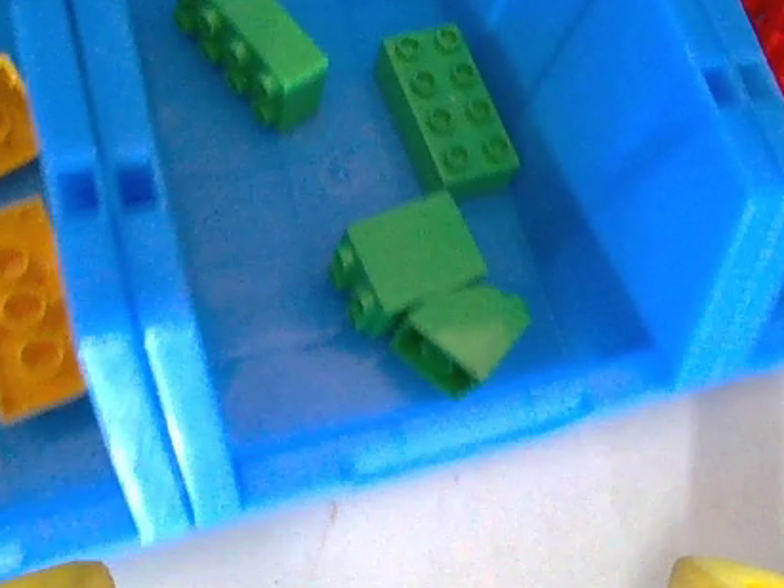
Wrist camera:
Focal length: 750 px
- For someone facing the lens head-on, which arm, left or right, would have to reach across their body to touch the green lego at x=245, y=29?
= left
- Measuring x from the photo's centre, increasing to the left, is the translucent blue plastic three-bin tray at x=685, y=245's horizontal error positive or negative?
= negative
- A curtain is lowered over the photo from its top edge. Which of the green brick at x=456, y=140 or the green lego at x=245, y=29 gets covered first?
= the green lego
- Which side of the photo, top or bottom, should a crop start from so that the green lego at x=245, y=29 disappears before the green brick at x=456, y=140?
= top
- Suppose the green brick at x=456, y=140 is rotated so it points at the green lego at x=245, y=29. Does it then point right or left in the camera's view?
= left
